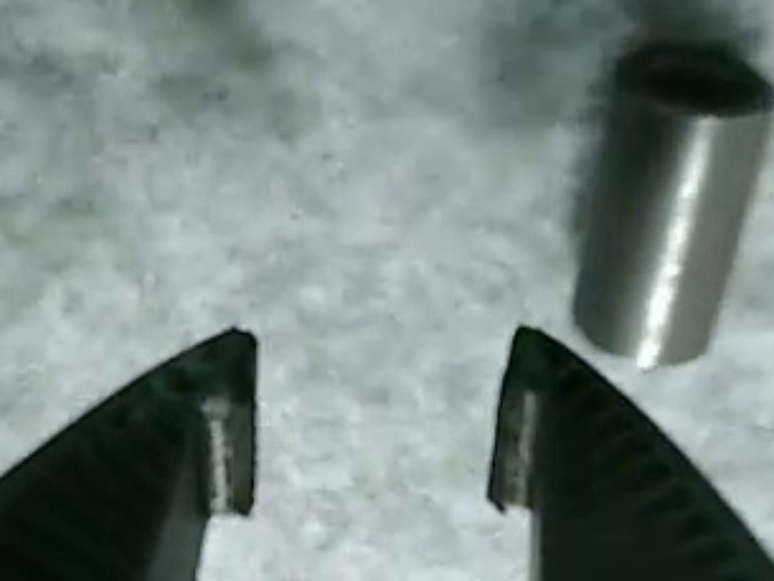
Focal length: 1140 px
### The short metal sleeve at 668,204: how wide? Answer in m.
A gripper closing on the short metal sleeve at 668,204 needs an opening of about 0.019 metres.

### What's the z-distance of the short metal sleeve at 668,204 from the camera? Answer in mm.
Relative to the camera, the short metal sleeve at 668,204 sits at a depth of 127 millimetres.

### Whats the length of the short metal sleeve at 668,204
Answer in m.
The estimated length of the short metal sleeve at 668,204 is 0.039 metres.

